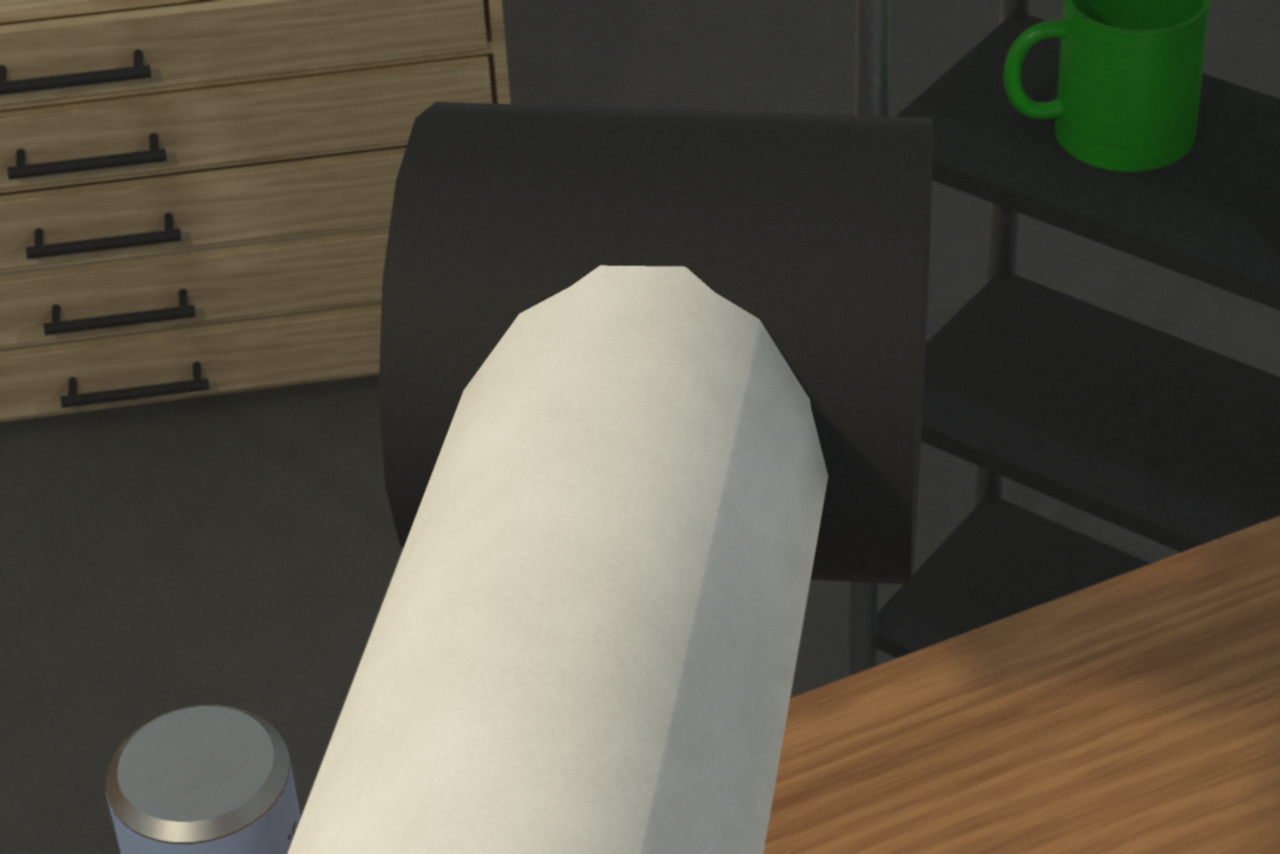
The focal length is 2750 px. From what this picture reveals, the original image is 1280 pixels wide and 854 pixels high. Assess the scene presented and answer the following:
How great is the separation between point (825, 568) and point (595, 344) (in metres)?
0.07

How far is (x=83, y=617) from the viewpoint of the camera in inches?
92.85

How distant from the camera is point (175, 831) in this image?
2.543 ft

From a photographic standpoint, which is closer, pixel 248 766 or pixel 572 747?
pixel 572 747

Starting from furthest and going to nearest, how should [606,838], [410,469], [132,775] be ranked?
[132,775], [410,469], [606,838]

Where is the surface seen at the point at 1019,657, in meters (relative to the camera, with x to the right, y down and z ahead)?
(0.137, 0.083, 0.997)

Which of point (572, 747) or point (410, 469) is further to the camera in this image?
point (410, 469)

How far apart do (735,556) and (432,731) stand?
6.8 cm

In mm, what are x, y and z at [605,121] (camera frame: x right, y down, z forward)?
(-6, -56, 507)

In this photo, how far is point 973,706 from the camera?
98.0 cm

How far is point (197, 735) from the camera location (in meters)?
0.80

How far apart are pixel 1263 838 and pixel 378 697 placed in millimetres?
595

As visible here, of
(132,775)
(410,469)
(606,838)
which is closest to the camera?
(606,838)

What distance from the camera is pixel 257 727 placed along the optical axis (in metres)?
0.80

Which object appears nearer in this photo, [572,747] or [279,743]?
[572,747]

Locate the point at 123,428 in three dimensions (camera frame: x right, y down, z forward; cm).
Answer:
(-47.8, 0.1, 254.7)

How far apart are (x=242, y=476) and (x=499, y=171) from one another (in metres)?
2.02

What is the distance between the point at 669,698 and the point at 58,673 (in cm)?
198.5

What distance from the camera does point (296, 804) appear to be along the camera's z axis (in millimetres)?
805

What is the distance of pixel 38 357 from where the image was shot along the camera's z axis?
2.50 metres

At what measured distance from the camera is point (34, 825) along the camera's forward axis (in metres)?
2.18

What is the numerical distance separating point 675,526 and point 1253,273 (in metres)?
1.22

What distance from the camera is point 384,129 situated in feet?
7.88
